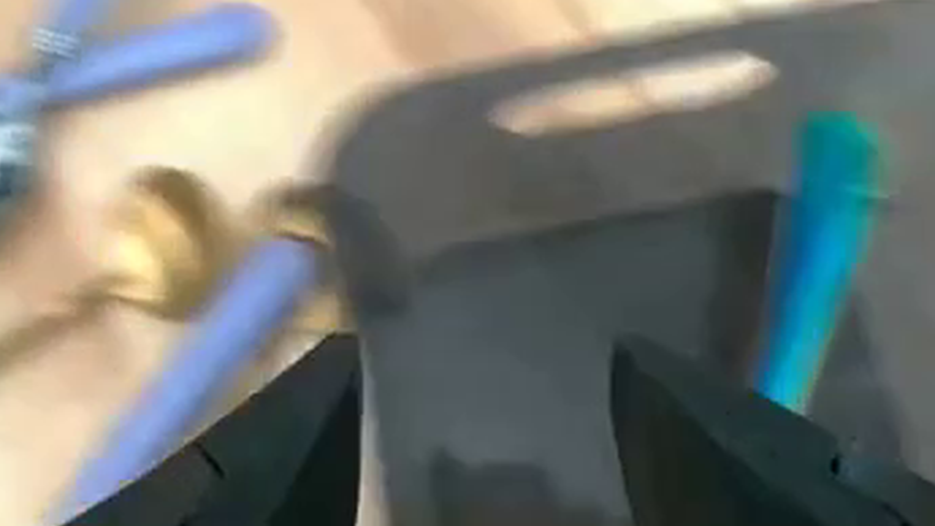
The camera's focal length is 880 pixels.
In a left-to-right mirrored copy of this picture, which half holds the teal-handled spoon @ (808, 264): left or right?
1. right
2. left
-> 2.
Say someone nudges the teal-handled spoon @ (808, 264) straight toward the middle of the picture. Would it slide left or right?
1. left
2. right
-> 1.
